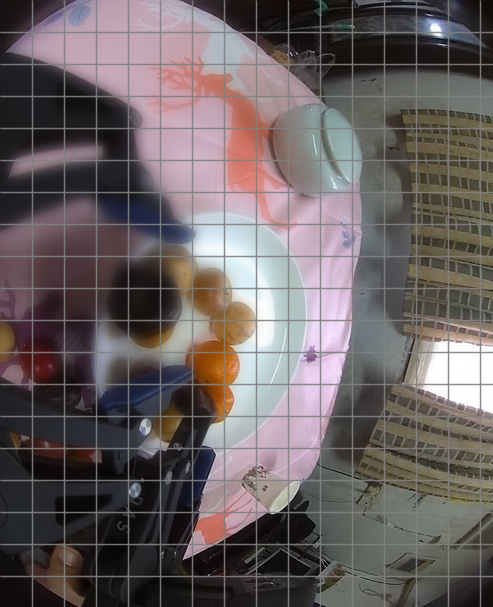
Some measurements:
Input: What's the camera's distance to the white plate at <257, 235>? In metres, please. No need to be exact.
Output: about 0.23 metres
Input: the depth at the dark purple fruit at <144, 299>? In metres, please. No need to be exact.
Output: about 0.12 metres
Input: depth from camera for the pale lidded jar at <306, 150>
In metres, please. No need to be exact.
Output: about 0.22 metres
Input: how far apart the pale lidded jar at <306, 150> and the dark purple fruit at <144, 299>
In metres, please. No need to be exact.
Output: about 0.23 metres
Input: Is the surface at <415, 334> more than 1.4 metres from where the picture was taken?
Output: no
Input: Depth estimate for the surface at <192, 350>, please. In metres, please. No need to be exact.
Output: about 0.22 metres
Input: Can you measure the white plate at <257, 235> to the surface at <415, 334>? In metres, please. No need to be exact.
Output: about 0.76 metres
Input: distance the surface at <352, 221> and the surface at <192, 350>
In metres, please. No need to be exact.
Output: about 0.38 metres
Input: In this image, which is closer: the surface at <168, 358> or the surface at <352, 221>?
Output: the surface at <168, 358>
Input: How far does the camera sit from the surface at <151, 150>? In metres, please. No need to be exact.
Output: about 0.15 metres
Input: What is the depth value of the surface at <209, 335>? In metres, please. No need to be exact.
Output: about 0.23 metres
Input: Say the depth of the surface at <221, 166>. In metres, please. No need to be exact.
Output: about 0.20 metres
